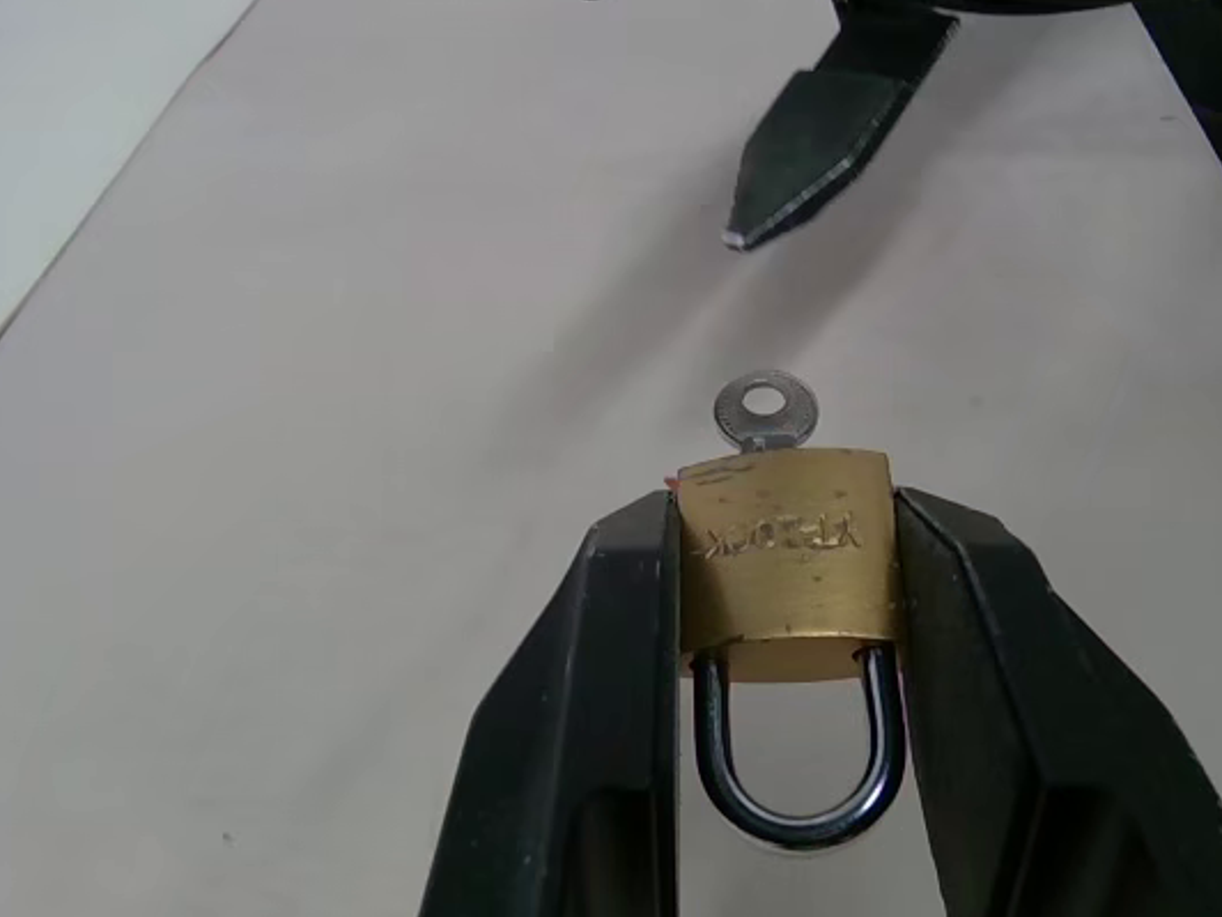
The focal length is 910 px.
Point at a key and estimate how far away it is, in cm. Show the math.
Location: (761, 405)
Edges: (715, 416), (816, 404)
Span in the image = √((816 - 715)² + (416 - 404)²) = 102 px
True span ≈ 1.3 cm
Distance from the camera = focal length · true span / span in the image = 910 · 1.3 / 102 = 11.6 cm
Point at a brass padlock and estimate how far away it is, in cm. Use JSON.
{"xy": [784, 555], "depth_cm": 9.2}
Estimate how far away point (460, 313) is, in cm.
25.5
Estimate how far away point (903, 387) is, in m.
0.224
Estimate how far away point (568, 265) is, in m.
0.265
